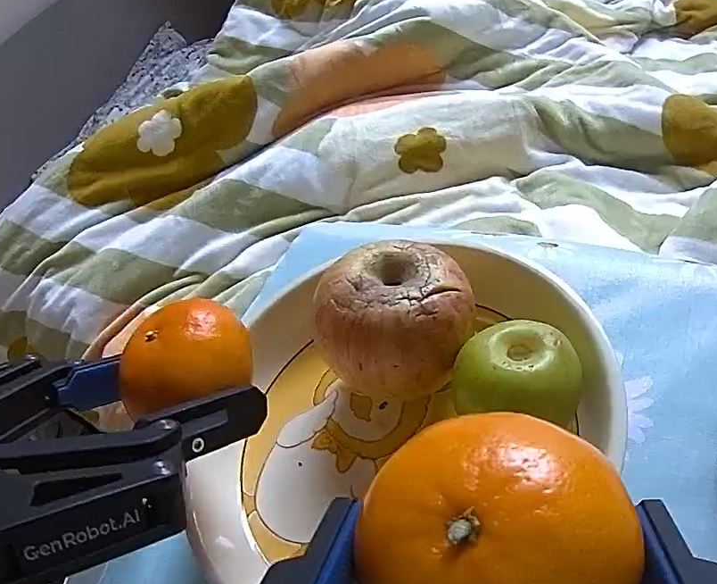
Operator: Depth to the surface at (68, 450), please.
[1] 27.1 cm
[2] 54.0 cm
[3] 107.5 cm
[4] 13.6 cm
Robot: [4] 13.6 cm
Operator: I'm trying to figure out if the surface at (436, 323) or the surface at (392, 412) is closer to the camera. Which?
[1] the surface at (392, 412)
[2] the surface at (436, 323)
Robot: [2] the surface at (436, 323)
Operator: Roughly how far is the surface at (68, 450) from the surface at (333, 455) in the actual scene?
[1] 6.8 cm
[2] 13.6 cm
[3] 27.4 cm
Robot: [2] 13.6 cm
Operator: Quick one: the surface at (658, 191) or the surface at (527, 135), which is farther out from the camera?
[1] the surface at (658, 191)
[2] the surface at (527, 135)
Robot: [2] the surface at (527, 135)
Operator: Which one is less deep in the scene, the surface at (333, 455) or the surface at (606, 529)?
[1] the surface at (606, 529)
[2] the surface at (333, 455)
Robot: [1] the surface at (606, 529)
